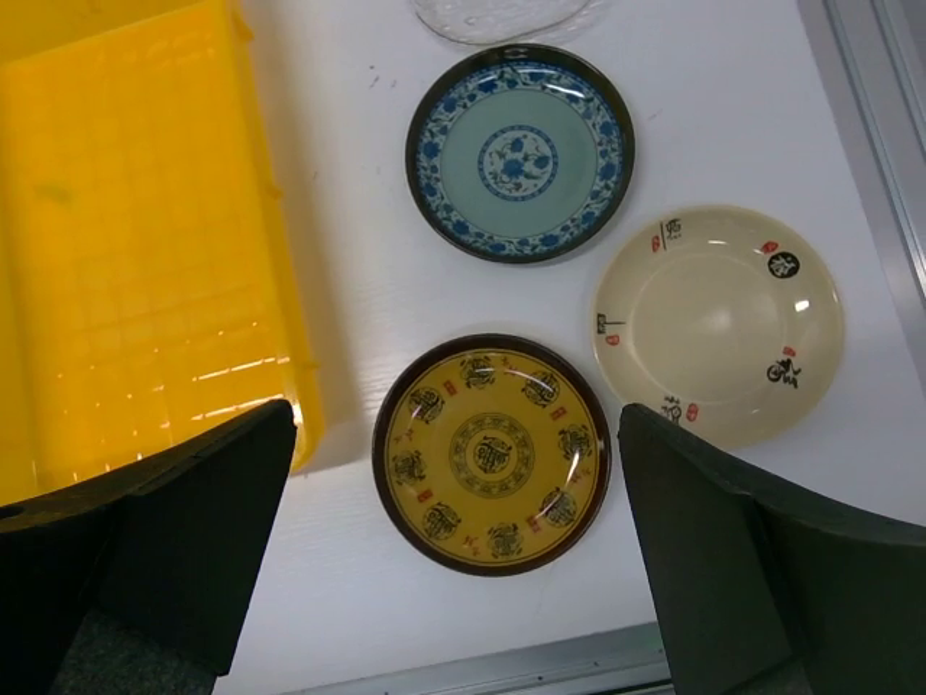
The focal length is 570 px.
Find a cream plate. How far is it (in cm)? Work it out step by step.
Location: (718, 332)
Opposite edges: (609, 267), (833, 374)
Span in pixels = √((833 - 609)² + (374 - 267)²) = 248 px
Real span ≈ 15.2 cm
Distance from the camera = focal length × real span / span in pixels = 570 × 15.2 / 248 = 34.9 cm
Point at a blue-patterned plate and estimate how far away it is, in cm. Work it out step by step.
Location: (518, 148)
Opposite edges: (407, 154), (634, 154)
Span in pixels = 634 - 407 = 227 px
Real span ≈ 15.0 cm
Distance from the camera = focal length × real span / span in pixels = 570 × 15.0 / 227 = 37.7 cm
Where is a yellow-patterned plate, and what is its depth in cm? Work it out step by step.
Location: (494, 442)
Opposite edges: (491, 335), (491, 575)
Span in pixels = 575 - 335 = 240 px
Real span ≈ 15.1 cm
Distance from the camera = focal length × real span / span in pixels = 570 × 15.1 / 240 = 35.9 cm
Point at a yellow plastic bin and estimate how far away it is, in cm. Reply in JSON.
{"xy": [152, 314], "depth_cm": 40.7}
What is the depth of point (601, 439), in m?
0.36
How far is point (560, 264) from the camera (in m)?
0.38
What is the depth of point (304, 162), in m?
0.41
